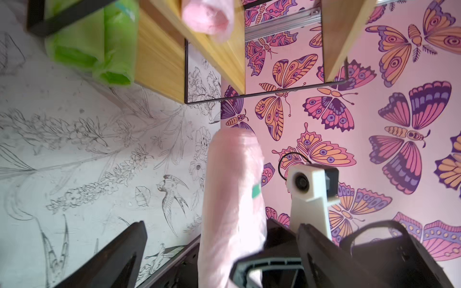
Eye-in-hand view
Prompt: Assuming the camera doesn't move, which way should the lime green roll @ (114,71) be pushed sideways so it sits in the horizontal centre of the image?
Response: right

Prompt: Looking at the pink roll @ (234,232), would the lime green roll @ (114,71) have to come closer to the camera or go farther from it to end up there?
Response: closer

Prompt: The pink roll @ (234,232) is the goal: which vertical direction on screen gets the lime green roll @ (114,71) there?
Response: down

